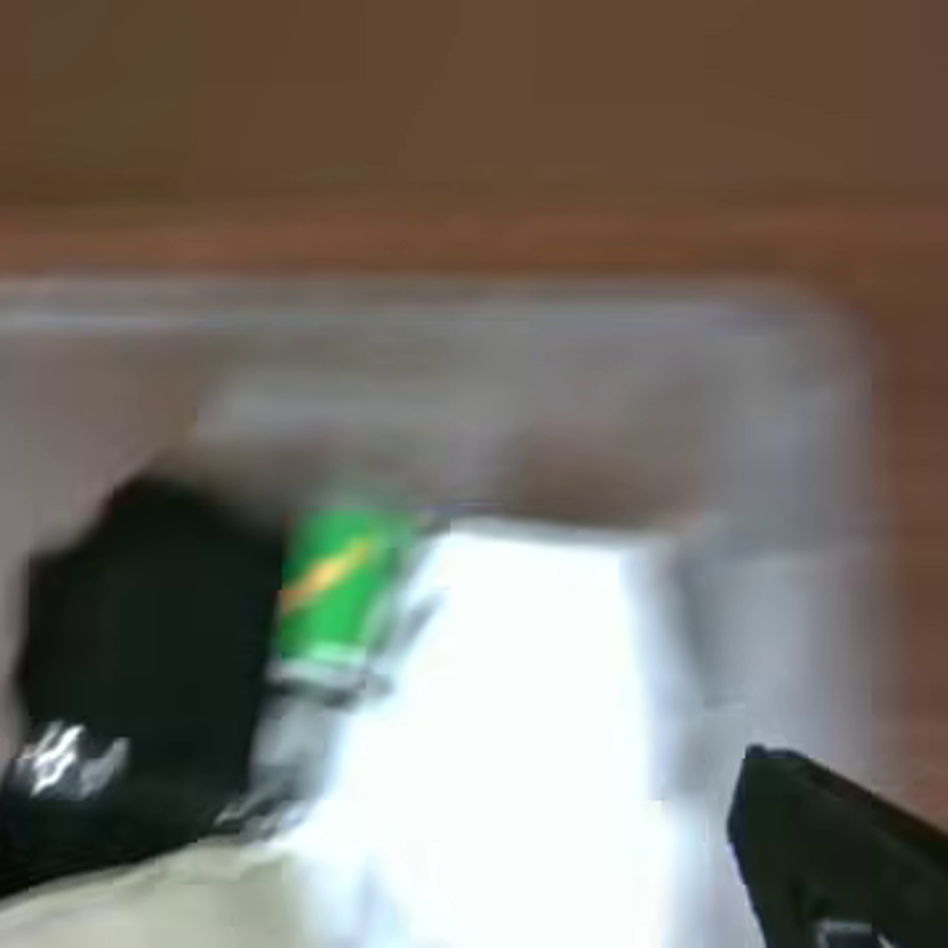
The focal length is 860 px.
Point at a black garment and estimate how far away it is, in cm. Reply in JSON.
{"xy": [151, 601], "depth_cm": 29.5}
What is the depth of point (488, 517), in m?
0.313
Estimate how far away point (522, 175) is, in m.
0.408
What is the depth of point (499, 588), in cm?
29.0
